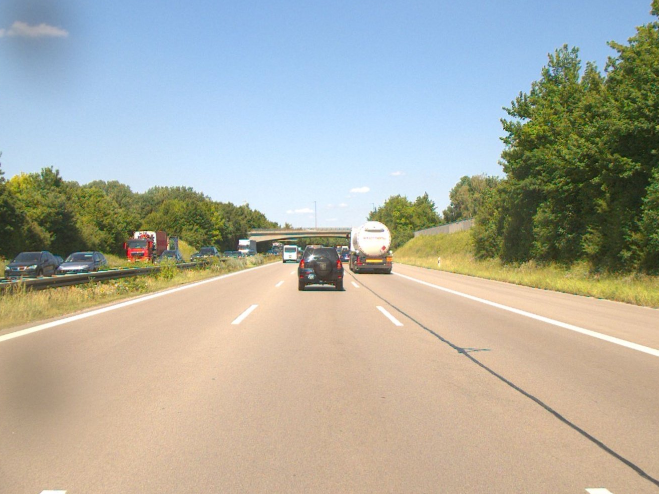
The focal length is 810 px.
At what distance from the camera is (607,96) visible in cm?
3451

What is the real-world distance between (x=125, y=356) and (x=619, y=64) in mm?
28758

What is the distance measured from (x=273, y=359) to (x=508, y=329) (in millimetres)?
6498

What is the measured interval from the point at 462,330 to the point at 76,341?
285 inches

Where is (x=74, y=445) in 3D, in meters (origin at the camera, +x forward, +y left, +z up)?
(6.30, 2.00, -1.48)

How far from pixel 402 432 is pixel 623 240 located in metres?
31.5

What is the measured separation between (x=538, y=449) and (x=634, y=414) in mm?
1818

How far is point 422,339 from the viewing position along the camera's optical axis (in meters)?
14.3

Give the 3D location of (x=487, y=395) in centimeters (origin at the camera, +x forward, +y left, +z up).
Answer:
(864, -169, -152)

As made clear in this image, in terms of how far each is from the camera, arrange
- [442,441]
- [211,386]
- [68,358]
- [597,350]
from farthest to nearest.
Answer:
[597,350] > [68,358] > [211,386] > [442,441]

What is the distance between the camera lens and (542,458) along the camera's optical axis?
6005 mm

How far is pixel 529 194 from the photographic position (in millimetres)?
54890

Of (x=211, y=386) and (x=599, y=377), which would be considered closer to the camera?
(x=211, y=386)

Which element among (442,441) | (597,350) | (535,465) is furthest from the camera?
(597,350)

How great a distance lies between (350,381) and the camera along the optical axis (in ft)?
30.9

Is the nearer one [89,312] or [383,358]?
[383,358]

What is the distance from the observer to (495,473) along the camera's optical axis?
5639mm

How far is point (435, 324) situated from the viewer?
1720 centimetres

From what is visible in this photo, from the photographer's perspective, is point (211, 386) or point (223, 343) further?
point (223, 343)

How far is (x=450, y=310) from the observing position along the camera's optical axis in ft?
69.3

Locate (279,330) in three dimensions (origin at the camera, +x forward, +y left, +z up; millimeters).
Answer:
(15502, 957, -1528)

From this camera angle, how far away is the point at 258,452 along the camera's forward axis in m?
6.16

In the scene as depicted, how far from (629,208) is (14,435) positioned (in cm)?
3329
